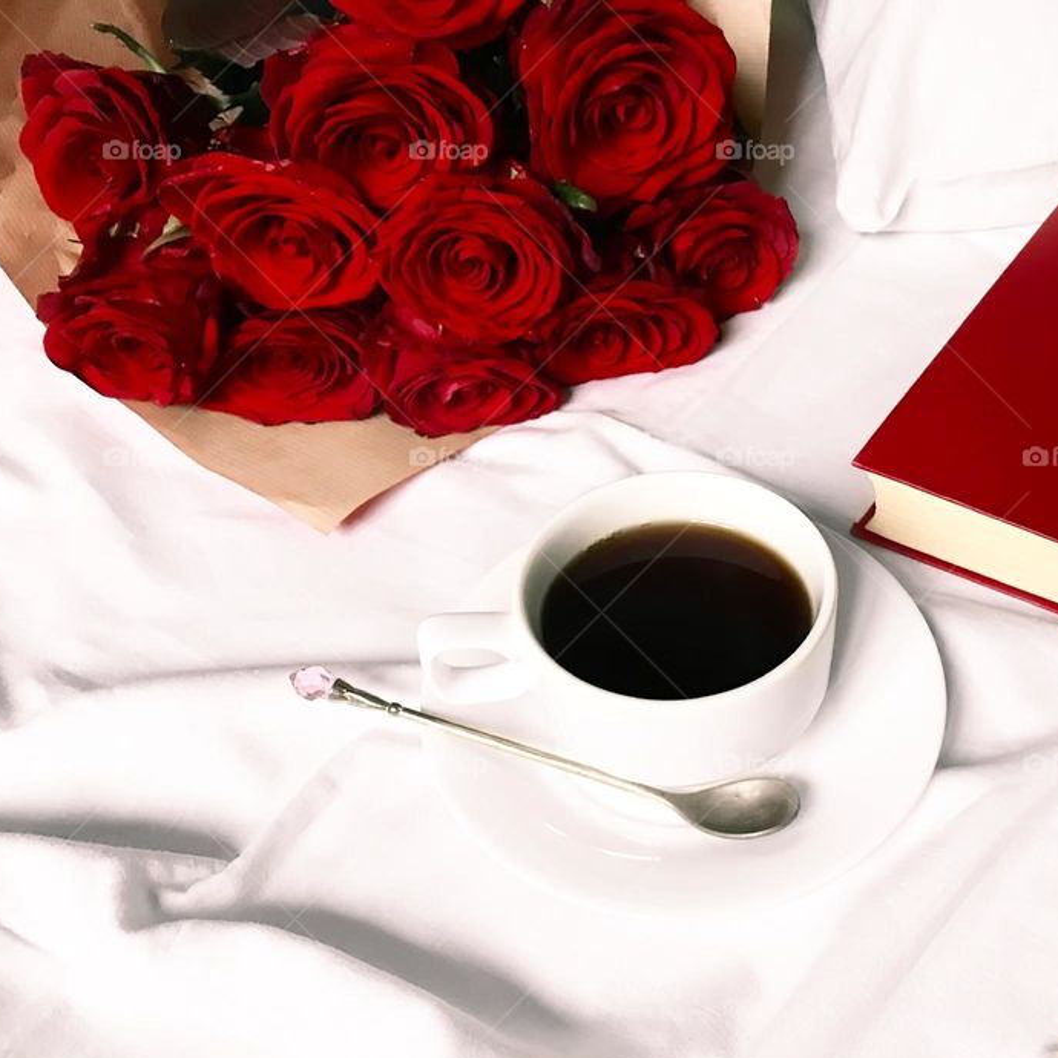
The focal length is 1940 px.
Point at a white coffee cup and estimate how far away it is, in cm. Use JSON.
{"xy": [627, 718], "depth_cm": 48.5}
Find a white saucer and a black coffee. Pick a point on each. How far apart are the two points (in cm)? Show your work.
White saucer: at (681, 857), depth ≈ 50.7 cm
Black coffee: at (675, 611), depth ≈ 52.3 cm
Difference across the image ≈ 6.4 cm
Depth difference = 52.3 - 50.7 = 1.6 cm
Straight-line distance = √(difference across the image² + depth difference²) = √(6.4² + 1.6²) = 6.6 cm
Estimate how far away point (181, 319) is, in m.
0.606
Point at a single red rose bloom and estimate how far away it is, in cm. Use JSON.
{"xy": [374, 109], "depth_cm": 58.0}
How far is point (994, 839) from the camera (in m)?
0.535
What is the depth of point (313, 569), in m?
0.610
